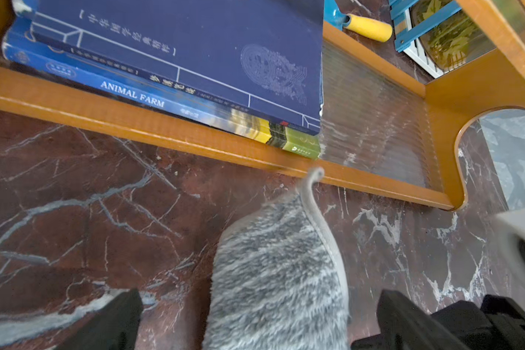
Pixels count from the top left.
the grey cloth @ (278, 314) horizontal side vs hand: Right.
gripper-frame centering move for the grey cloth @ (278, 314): Right: 0.011 metres / down: 0.043 metres.
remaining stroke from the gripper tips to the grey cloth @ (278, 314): 0.024 metres.
